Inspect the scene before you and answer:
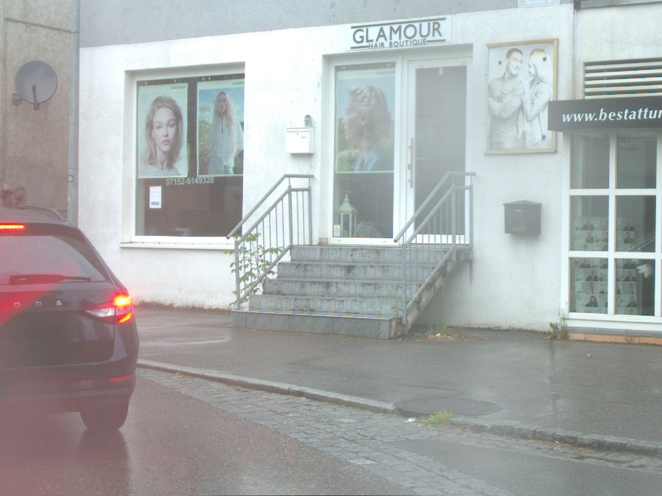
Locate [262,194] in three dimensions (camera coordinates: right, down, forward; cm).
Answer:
(-88, -68, 1827)

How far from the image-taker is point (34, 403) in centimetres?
812

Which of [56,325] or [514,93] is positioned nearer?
[56,325]

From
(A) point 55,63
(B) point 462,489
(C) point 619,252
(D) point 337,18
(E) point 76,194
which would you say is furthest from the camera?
(E) point 76,194

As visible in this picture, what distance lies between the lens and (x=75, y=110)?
2361 cm

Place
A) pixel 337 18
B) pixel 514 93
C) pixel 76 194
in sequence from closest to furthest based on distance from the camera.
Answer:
pixel 514 93 < pixel 337 18 < pixel 76 194

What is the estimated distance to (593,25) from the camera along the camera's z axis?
15720 millimetres

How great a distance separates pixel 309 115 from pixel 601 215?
404 cm

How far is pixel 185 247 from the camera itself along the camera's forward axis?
1895 centimetres

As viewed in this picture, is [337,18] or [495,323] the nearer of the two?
[495,323]

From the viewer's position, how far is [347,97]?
17745 millimetres

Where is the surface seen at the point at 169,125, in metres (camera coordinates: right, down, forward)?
(-2.23, -1.68, 19.55)

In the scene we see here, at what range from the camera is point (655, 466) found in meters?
8.69

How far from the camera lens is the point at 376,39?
56.8ft

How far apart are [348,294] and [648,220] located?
3418 millimetres

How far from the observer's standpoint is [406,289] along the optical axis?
15435mm

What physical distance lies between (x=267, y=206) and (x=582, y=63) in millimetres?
4662

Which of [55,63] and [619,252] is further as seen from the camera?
[55,63]

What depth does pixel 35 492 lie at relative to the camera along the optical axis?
8101 millimetres

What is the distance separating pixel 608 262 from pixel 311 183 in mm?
4170

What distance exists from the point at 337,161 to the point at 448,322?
256 cm

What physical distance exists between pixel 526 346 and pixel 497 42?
3478mm

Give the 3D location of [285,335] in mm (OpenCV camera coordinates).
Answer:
(-508, 964, 15672)
